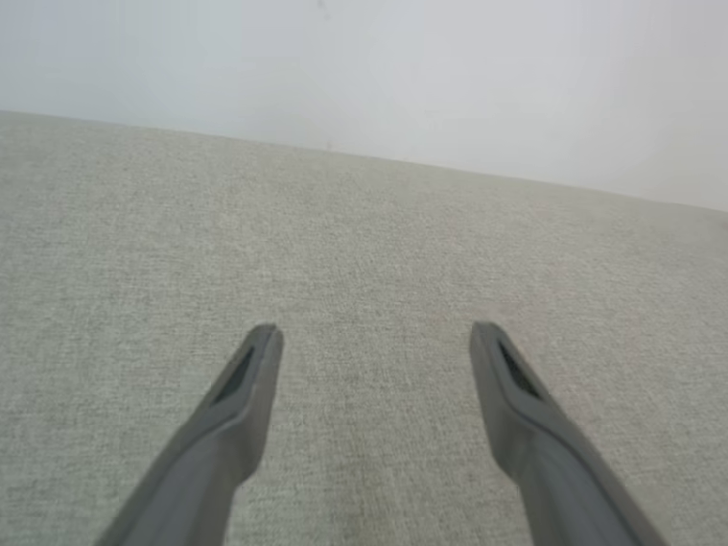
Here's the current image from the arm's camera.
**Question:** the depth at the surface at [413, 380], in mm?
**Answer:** 177 mm.

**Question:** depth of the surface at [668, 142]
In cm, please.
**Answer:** 66.2 cm.

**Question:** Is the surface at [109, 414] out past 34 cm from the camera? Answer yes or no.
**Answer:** No.

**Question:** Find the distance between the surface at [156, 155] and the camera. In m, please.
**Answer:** 0.280 m.

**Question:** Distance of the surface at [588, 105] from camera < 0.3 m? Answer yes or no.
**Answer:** No.

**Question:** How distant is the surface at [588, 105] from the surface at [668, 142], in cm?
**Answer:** 15.4 cm.

